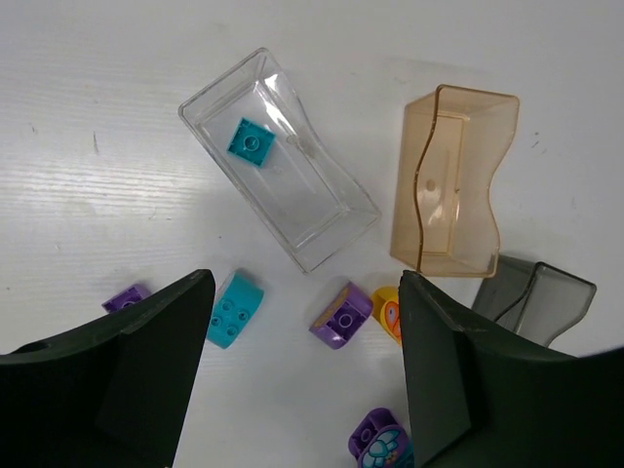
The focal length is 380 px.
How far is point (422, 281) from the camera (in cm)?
13.1
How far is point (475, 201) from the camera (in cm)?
39.3
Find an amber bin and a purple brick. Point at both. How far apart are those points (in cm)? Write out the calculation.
Amber bin: pixel (458, 129), depth ≈ 38.7 cm
Purple brick: pixel (336, 326), depth ≈ 36.8 cm
Gap in the image plane ≈ 23.2 cm
Depth gap = 38.7 - 36.8 = 1.9 cm
Distance = sqrt(gap in the image plane^2 + depth gap^2) = sqrt(23.2^2 + 1.9^2) = 23.3 cm
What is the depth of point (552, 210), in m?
0.427
